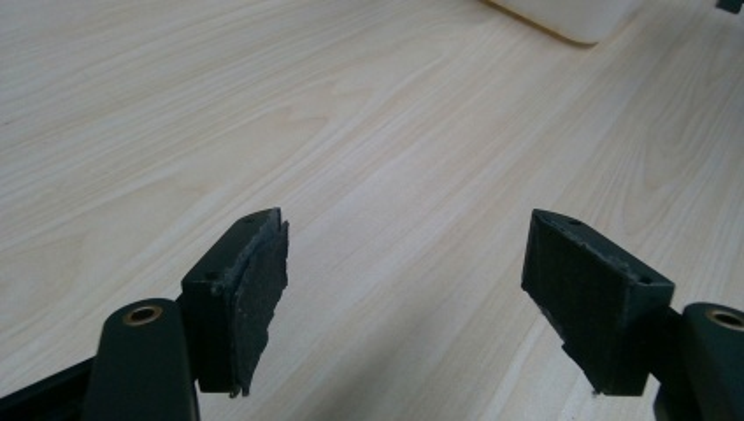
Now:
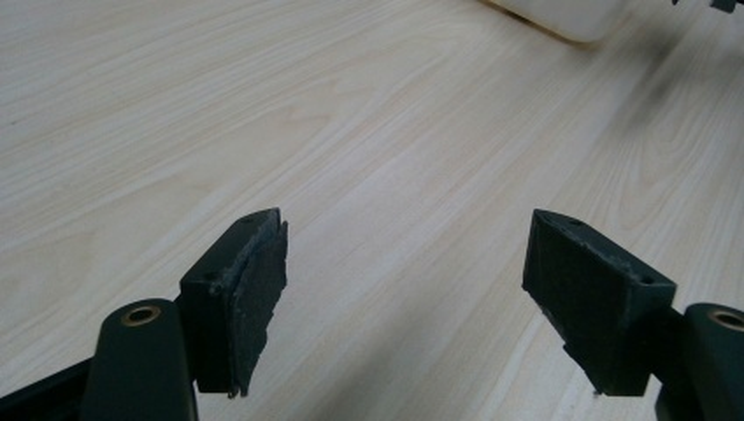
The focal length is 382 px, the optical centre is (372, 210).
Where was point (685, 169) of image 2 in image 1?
[690, 172]
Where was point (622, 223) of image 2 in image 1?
[625, 228]
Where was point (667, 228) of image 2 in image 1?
[672, 234]
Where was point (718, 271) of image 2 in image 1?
[724, 277]
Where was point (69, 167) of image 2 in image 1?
[62, 168]
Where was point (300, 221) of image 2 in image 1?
[298, 224]
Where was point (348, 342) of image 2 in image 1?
[343, 350]
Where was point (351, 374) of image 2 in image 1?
[346, 382]
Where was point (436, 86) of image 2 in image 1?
[436, 87]
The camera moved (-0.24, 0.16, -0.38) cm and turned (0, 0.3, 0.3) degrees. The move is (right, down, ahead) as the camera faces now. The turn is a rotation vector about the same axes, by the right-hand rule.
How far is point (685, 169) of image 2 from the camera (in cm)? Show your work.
Same point in image 1: (690, 172)
Lens distortion: small
Corrected for the turn = (690, 172) rotated by (0, -0.3, -0.3) degrees = (686, 171)
Disparity in y = 171 − 169 = 2 px, too small to triangulate
Estimated depth ≈ 23.8 cm
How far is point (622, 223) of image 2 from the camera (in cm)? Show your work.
Same point in image 1: (625, 228)
Lens distortion: small
Corrected for the turn = (625, 228) rotated by (0, -0.3, -0.3) degrees = (622, 227)
Disparity in y = 227 − 223 = 4 px, too small to triangulate
Estimated depth ≈ 20.7 cm
